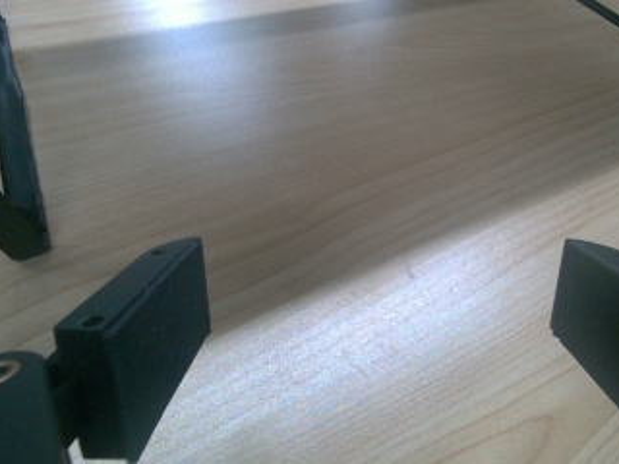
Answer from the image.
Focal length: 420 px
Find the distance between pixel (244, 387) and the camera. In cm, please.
12.7 centimetres

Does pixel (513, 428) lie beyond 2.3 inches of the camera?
yes

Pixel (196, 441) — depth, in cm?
11.8 centimetres

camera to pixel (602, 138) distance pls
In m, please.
0.207 metres

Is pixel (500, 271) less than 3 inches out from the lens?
no

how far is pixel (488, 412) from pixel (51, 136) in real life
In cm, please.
20.2 centimetres

